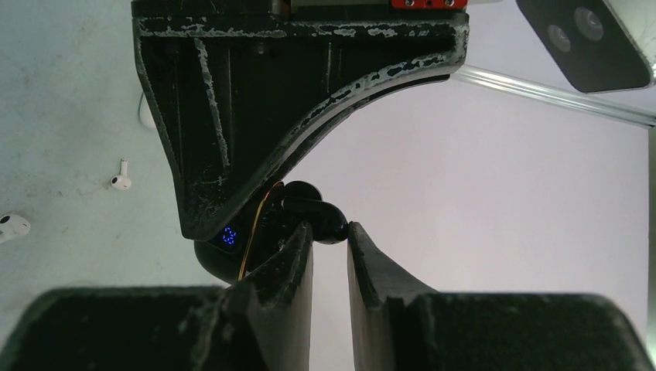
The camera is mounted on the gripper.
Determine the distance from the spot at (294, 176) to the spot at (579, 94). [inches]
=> 28.4 inches
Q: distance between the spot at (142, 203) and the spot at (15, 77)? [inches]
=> 7.9 inches
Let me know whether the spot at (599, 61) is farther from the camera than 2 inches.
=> yes
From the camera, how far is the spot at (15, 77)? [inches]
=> 8.7 inches
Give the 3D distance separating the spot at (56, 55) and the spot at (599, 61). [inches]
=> 12.7 inches
